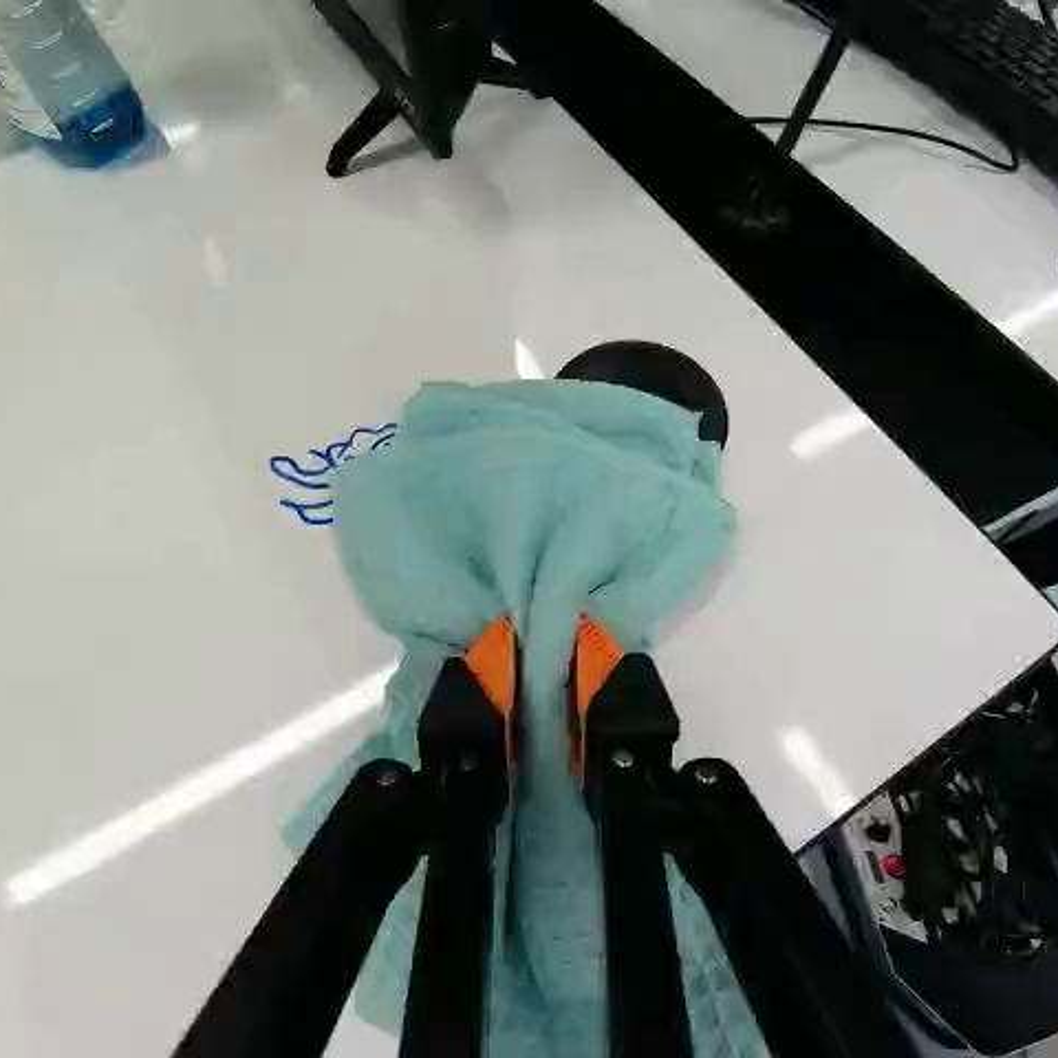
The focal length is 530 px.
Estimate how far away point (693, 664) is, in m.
0.219
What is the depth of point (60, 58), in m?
0.276
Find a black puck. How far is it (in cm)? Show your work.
Pixel: (660, 373)
Edges: (587, 351), (729, 411)
Span in pixels = √((729 - 587)² + (411 - 351)²) = 154 px
True span ≈ 7.8 cm
Distance = focal length · true span / span in pixels = 530 · 7.8 / 154 = 26.8 cm
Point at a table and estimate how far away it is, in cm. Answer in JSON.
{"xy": [78, 594], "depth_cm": 23.1}
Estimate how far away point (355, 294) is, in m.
0.290
